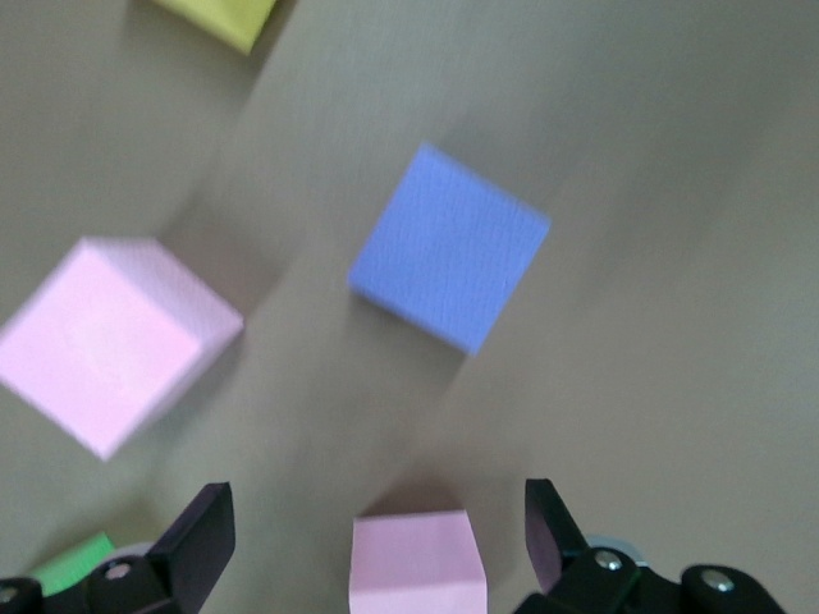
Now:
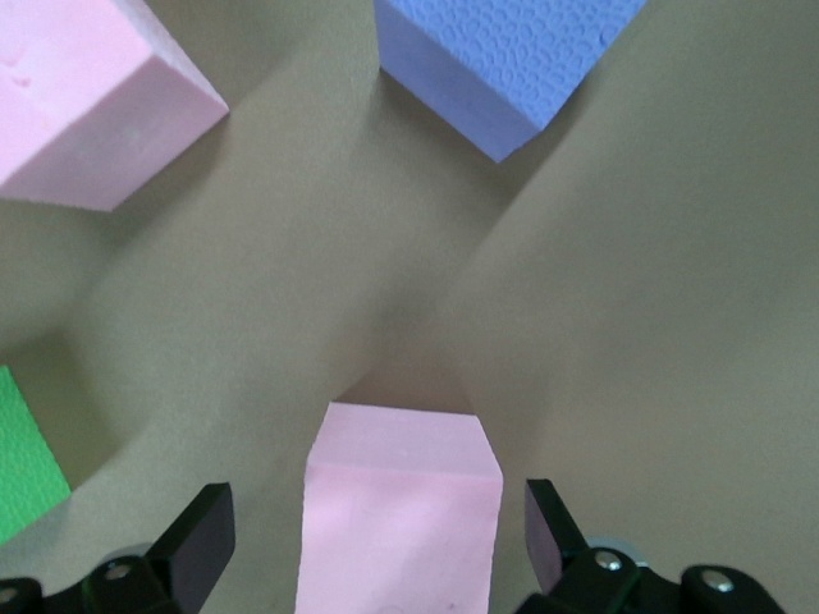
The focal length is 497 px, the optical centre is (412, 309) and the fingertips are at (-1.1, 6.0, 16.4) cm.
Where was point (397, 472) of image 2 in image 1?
[413, 595]
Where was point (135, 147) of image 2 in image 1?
[185, 380]
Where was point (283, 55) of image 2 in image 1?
[279, 274]
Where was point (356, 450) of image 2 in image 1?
[380, 572]
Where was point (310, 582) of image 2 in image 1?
out of view
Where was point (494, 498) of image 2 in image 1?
[482, 599]
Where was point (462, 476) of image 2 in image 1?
[458, 584]
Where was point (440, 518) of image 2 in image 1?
out of view
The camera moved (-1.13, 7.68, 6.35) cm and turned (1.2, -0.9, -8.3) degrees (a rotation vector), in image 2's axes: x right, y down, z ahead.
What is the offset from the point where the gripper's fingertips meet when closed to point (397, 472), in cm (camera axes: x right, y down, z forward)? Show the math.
Same point in image 1: (413, 595)
Lens distortion: small
Corrected for the turn = (413, 595) rotated by (-1.2, 0.9, 8.3) degrees = (378, 607)
Shift in y = 607 - 472 = 135 px
Pixels from centre = 607 - 309 = 298 px
Depth = (focal length × move down - pixels from centre × move ahead) / shift = (497 × 7.68 - 298 × 6.35) / 135 = (3816.96 - 1892.3) / 135 = 1924.66 / 135 = 14.3 cm
Right of the camera = (x - centre x) × depth / focal length = (397 - 412) × 14.3 / 497 = -0.4 cm
Down from the camera = (y - centre y) × depth / focal length = (472 - 309) × 14.3 / 497 = 4.7 cm
Offset = (right, down, depth) - fingertips = (-0.4, 4.7, 14.3) - (-1.1, 6.0, 16.4) = (0.7, -1.3, -2.1) cm
Is that point where the fingertips would close? maybe
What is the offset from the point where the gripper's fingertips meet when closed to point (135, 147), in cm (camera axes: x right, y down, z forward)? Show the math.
Same point in image 1: (185, 380)
Lens distortion: small
Corrected for the turn = (185, 380) rotated by (-1.2, 0.9, 8.3) degrees = (185, 357)
Shift in y = 357 - 147 = 210 px
Pixels from centre = 357 - 309 = 48 px
Depth = (focal length × move down - pixels from centre × move ahead) / shift = (497 × 7.68 - 48 × 6.35) / 210 = (3816.96 - 304.8) / 210 = 3512.16 / 210 = 16.7 cm
Right of the camera = (x - centre x) × depth / focal length = (135 - 412) × 16.7 / 497 = -9.3 cm
Down from the camera = (y - centre y) × depth / focal length = (147 - 309) × 16.7 / 497 = -5.4 cm
Offset = (right, down, depth) - fingertips = (-9.3, -5.4, 16.7) - (-1.1, 6.0, 16.4) = (-8.2, -11.4, 0.3) cm
Is that point where the fingertips would close? no
